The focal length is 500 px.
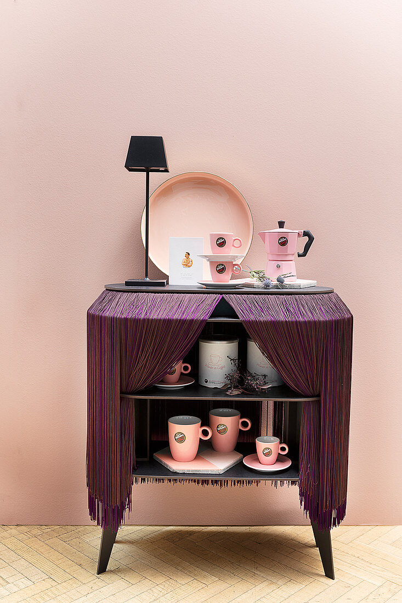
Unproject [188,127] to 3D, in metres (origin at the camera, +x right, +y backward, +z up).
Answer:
(-0.05, -1.91, 0.66)

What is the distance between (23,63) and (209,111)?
0.72m

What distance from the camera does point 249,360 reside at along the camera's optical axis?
1702 millimetres

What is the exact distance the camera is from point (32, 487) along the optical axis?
2.01 meters

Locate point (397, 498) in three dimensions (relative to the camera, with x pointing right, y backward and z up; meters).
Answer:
(0.80, -2.04, -0.80)

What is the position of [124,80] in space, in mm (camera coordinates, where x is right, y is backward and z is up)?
(-290, -1892, 834)

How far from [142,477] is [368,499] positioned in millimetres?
989

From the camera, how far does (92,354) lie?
158cm

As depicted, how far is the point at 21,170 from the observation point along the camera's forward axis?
6.28 ft

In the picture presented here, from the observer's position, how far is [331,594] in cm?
161

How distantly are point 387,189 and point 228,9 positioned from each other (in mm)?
911

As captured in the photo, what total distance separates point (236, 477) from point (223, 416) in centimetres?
21

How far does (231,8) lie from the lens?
1.88m

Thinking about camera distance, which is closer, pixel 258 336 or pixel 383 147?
pixel 258 336

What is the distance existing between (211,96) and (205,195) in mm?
383

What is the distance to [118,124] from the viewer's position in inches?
74.9

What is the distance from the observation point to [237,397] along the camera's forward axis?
1.55 metres

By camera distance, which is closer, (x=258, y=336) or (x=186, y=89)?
(x=258, y=336)

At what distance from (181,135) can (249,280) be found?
2.12 ft

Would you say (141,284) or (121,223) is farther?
(121,223)

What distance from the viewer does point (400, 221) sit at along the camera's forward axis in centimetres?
196
